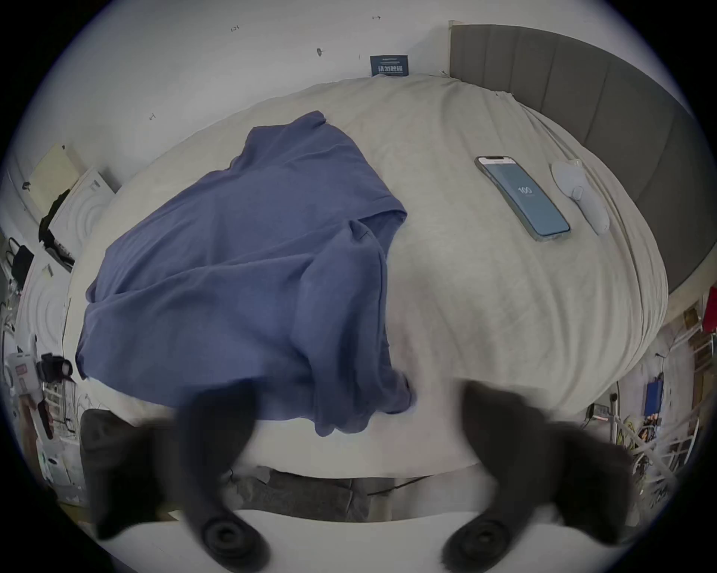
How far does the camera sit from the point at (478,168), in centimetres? 21.6 centimetres.
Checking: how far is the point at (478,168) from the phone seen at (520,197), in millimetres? 67 millimetres.
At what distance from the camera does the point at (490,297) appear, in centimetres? 15.1 centimetres.
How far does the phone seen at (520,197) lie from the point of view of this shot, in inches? 7.3 inches.
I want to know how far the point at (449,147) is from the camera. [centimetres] 24.0 centimetres.
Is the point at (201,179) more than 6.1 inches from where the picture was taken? Yes.
